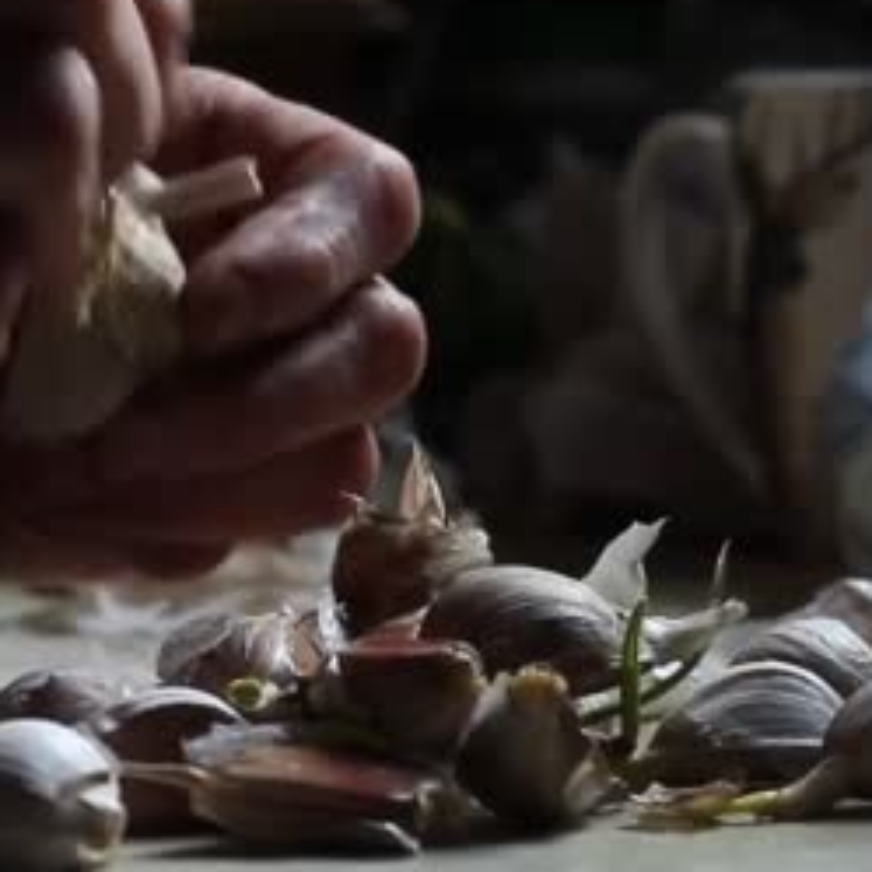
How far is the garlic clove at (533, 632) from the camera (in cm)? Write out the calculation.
Endpoints: (425, 608), (619, 653)
Actual size ~ 2.3 cm
Size in the image = sqrt((619 - 425)**2 + (653 - 608)**2) = 199 px
Focal length ~ 4730 px
Depth = focal length * actual size / size in the image = 4730 * 2.3 / 199 = 54.7 cm
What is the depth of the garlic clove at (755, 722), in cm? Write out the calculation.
Endpoints: (640, 767), (844, 698)
Actual size ~ 2.5 cm
Size in the image = sqrt((844 - 640)**2 + (767 - 698)**2) = 215 px
Depth = focal length * actual size / size in the image = 4730 * 2.5 / 215 = 55.0 cm
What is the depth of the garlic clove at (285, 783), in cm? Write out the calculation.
Endpoints: (127, 762), (417, 851)
Actual size ~ 3.4 cm
Size in the image = sqrt((417 - 127)**2 + (851 - 762)**2) = 303 px
Depth = focal length * actual size / size in the image = 4730 * 3.4 / 303 = 53.1 cm
